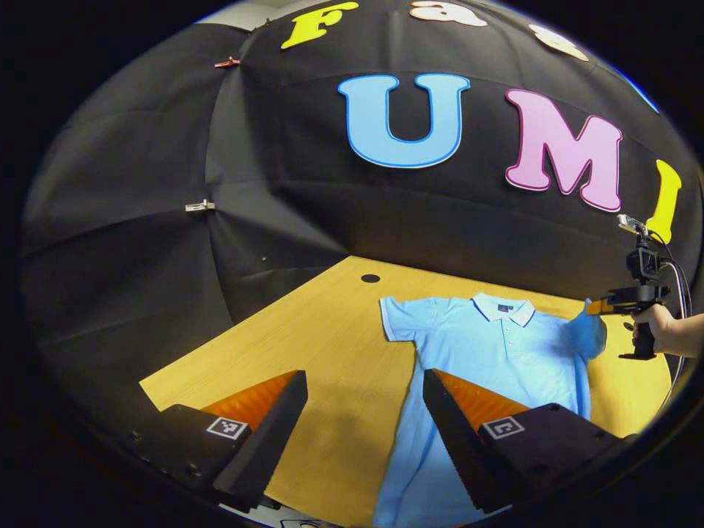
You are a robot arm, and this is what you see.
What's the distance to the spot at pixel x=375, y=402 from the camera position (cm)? around 25.8cm
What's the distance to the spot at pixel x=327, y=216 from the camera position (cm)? around 70.5cm
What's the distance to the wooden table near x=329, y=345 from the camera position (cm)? around 37.7cm
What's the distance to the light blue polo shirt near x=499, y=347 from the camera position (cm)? around 34.5cm
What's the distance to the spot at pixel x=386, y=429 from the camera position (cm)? around 21.4cm
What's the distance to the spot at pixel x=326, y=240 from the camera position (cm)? around 76.3cm
